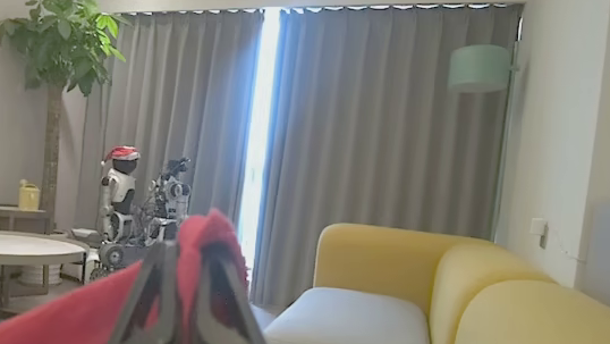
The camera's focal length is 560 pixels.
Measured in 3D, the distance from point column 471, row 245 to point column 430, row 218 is one hundred twenty-one centimetres.
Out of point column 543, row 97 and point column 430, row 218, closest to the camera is point column 543, row 97.
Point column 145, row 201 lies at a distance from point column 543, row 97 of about two hundred forty-seven centimetres.
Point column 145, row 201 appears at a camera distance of three hundred eighty-six centimetres.
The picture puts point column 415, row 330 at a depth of two hundred nineteen centimetres.
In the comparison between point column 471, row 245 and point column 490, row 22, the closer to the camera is point column 471, row 245.
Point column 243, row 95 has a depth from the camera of four hundred seven centimetres.
